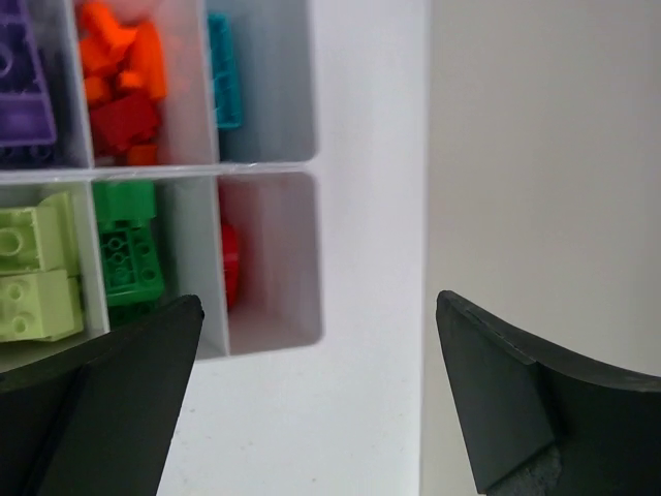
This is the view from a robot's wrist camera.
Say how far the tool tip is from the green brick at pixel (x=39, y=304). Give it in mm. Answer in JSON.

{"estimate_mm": 141}

